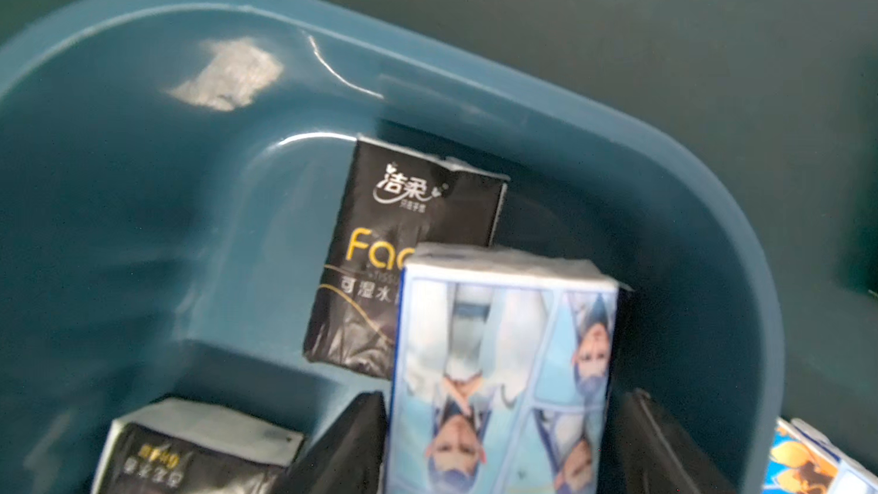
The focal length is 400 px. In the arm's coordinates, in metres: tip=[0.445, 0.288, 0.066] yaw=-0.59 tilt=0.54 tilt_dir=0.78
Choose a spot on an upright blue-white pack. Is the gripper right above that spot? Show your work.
Upright blue-white pack: pixel (498, 340)
Going straight down, the gripper lands at: (490, 424)
Error right in the image: about -0.001 m
Error up in the image: about 0.023 m
Image right, in the arm's axes = (cos(yaw), sin(yaw)) = (cos(-0.59), sin(-0.59)) = (0.831, -0.556)
Image up, in the arm's axes = (-sin(yaw), cos(yaw)) = (0.556, 0.831)
Move = error right * image right + error up * image up = -0.001 * (0.831, -0.556) + 0.023 * (0.556, 0.831) = (0.012, 0.020) m
Target = tip + move = (0.445, 0.288) + (0.012, 0.020) = (0.457, 0.308) m
Length of the move = sqrt(0.012^2 + 0.020^2) = 0.023 m
Lined up (within 0.02 m)? 0.023 >= 0.02, so no
